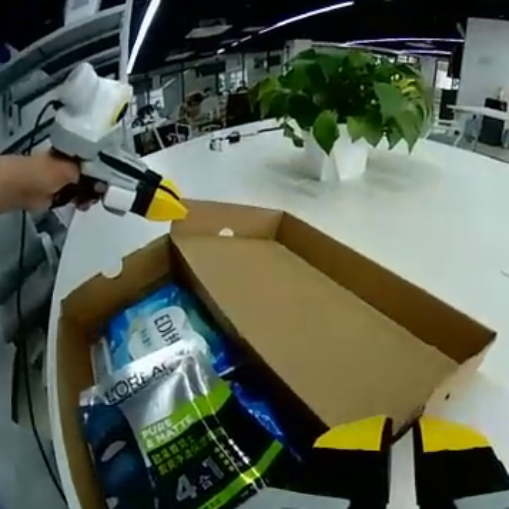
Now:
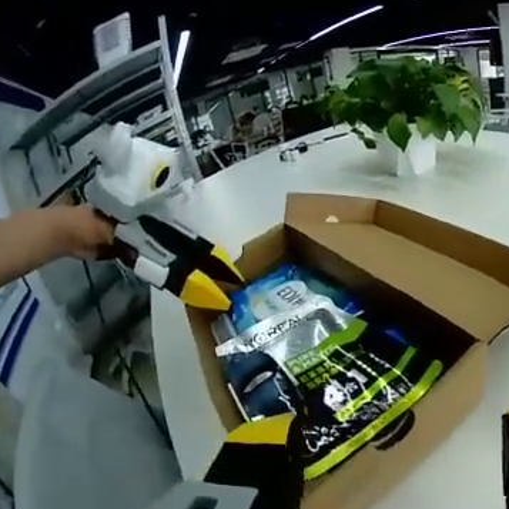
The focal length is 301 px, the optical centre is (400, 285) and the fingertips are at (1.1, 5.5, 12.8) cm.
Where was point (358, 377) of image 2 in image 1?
[214, 469]
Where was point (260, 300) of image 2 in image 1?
[138, 327]
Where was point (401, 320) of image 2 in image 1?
[271, 393]
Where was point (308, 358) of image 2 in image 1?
[163, 430]
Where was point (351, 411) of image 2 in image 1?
out of view
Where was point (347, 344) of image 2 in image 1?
[206, 418]
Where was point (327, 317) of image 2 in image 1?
[190, 373]
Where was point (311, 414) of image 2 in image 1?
out of view
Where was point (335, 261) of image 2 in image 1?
[209, 298]
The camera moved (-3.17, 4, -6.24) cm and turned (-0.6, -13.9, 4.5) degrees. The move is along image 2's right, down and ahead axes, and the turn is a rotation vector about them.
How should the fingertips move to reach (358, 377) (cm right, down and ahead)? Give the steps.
Match in image 1: (214, 469)
Lens distortion: too large to triangulate
Depth by eye ≈ 19.6 cm
Right of the camera ≈ -2.9 cm
Down from the camera ≈ 6.2 cm
From the fingertips = (right, down, depth) - fingertips = (-2.9, 6.2, 19.6) - (1.1, 5.5, 12.8) = (-4.0, 0.7, 6.8) cm
Would the fingertips close on that exact spot? no
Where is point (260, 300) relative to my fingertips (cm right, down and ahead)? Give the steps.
Match in image 1: (138, 327)
Lens distortion: too large to triangulate
Depth by eye ≈ 32.7 cm
Right of the camera ≈ -16.6 cm
Down from the camera ≈ 1.7 cm
From the fingertips = (right, down, depth) - fingertips = (-16.6, 1.7, 32.7) - (1.1, 5.5, 12.8) = (-17.7, -3.8, 19.9) cm
Would the fingertips close on that exact spot? no
